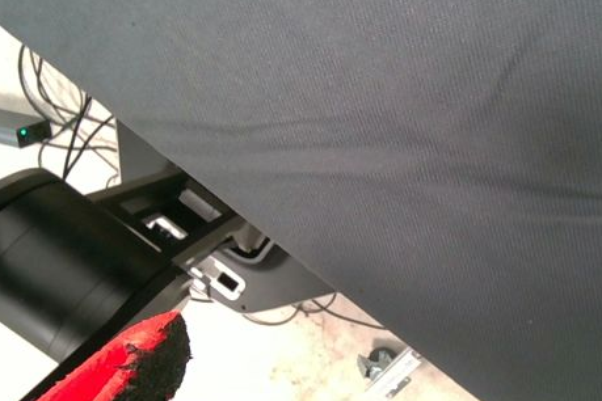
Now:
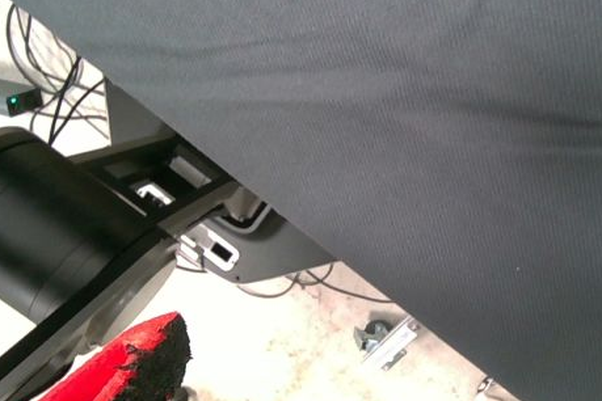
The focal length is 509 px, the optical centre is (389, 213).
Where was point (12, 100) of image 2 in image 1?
[22, 132]
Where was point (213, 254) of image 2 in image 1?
[219, 284]
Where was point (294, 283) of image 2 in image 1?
[298, 311]
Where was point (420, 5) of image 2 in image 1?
[443, 94]
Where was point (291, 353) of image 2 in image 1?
[294, 380]
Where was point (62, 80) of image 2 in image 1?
[71, 112]
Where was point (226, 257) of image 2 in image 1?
[232, 287]
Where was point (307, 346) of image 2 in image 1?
[310, 374]
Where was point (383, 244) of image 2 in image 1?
[406, 299]
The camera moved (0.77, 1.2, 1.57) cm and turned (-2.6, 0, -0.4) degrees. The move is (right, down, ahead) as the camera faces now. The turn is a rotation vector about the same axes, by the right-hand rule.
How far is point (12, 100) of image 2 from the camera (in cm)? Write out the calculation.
In image 1: (22, 132)
Lens distortion: too large to triangulate
Estimated depth ≈ 120.6 cm
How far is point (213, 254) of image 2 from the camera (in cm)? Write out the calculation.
In image 1: (219, 284)
Lens distortion: small
Corrected for the turn = (219, 284) rotated by (2.6, 0, 0.4) degrees = (219, 259)
Shift in x = 219 - 213 = 6 px, too small to triangulate
Estimated depth ≈ 93.3 cm
